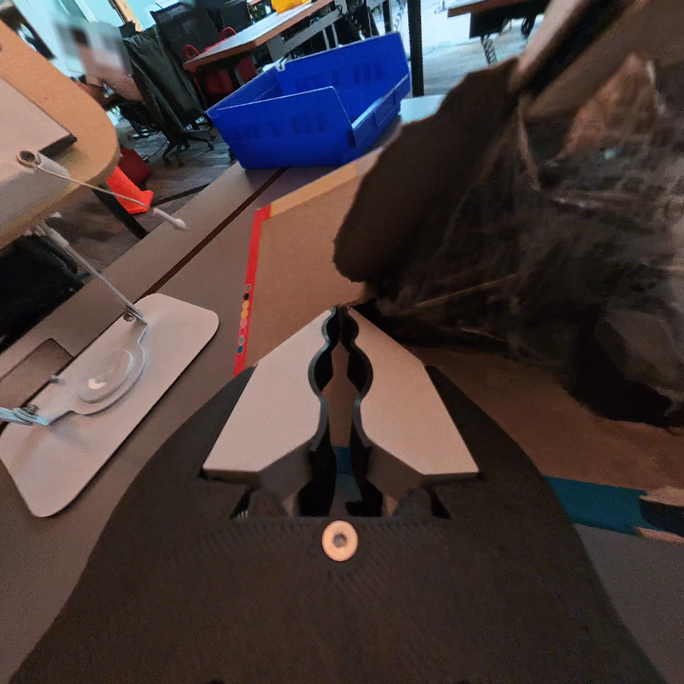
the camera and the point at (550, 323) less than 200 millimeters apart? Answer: Yep.
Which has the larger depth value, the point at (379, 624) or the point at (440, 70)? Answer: point at (440, 70)
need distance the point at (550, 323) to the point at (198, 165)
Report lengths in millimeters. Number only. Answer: 3909
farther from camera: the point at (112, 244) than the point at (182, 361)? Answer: Yep.
